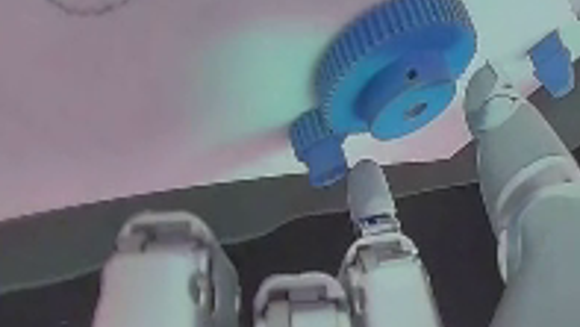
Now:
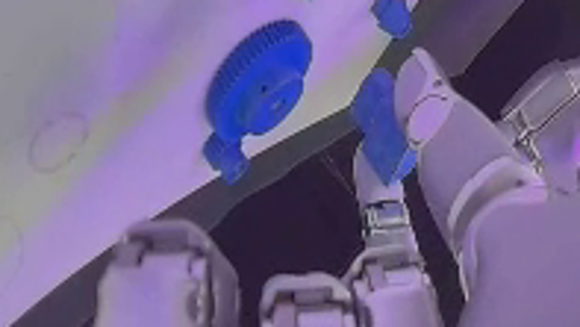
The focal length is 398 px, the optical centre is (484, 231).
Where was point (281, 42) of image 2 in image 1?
[453, 25]
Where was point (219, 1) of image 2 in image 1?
out of view
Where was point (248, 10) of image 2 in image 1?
out of view
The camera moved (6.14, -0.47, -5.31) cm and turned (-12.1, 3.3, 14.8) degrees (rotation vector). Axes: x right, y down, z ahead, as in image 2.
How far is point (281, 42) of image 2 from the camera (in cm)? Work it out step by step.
In image 1: (453, 25)
Lens distortion: too large to triangulate
Depth by eye ≈ 16.6 cm
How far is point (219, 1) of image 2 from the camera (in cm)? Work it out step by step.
In image 1: out of view, so can't triangulate
Depth by eye ≈ 12.3 cm
